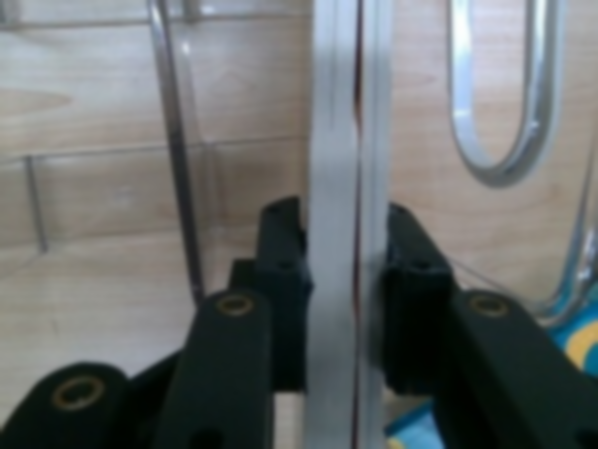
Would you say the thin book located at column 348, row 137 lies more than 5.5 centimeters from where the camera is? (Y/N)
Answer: Y
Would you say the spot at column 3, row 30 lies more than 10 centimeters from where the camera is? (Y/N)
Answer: Y
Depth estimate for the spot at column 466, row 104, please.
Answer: 22.6 centimeters
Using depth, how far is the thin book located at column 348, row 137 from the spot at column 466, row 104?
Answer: 16.5 centimeters
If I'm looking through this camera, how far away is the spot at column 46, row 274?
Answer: 21.7 centimeters
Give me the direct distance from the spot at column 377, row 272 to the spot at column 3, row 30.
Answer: 20.2 centimeters
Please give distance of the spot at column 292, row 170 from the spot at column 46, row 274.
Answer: 13.2 centimeters
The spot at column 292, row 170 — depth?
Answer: 22.4 centimeters
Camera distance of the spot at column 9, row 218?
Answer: 20.9 centimeters
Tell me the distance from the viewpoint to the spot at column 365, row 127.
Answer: 8.5 centimeters
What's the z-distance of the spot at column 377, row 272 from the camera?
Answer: 8.8 centimeters
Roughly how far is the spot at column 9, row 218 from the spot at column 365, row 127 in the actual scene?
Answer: 19.5 centimeters
